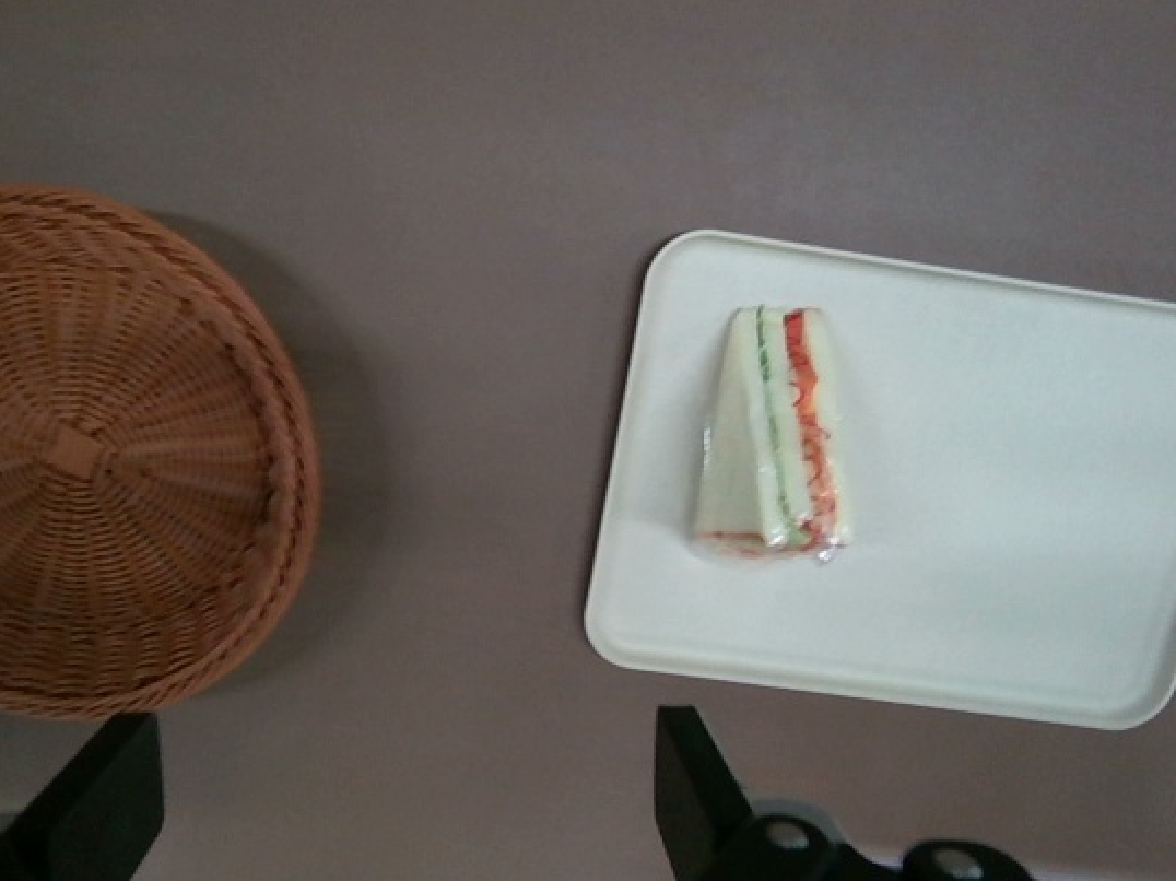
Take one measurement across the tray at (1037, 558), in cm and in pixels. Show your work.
Real size ≈ 27.0 cm
Edges: (882, 700), (950, 270)
Size in the image = √((950 − 882)² + (700 − 270)²) = 435 px
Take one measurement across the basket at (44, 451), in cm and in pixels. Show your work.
Real size ≈ 28.8 cm
Edges: (66, 195), (66, 715)
Size in the image = 715 − 195 = 520 px
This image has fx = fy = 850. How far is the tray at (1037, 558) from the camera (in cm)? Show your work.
Distance from the camera = focal length × real size / size in the image = 850 × 27.0 / 435 = 52.8 cm
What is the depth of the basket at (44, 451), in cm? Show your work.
Distance from the camera = focal length × real size / size in the image = 850 × 28.8 / 520 = 47.1 cm
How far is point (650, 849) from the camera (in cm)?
56.7
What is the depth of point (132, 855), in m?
0.139
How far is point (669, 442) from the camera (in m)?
0.502
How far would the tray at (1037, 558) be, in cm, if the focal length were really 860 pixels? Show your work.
Distance from the camera = focal length × real size / size in the image = 860 × 27.0 / 435 = 53.4 cm
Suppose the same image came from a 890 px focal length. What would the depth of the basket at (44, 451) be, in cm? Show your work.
Distance from the camera = focal length × real size / size in the image = 890 × 28.8 / 520 = 49.3 cm
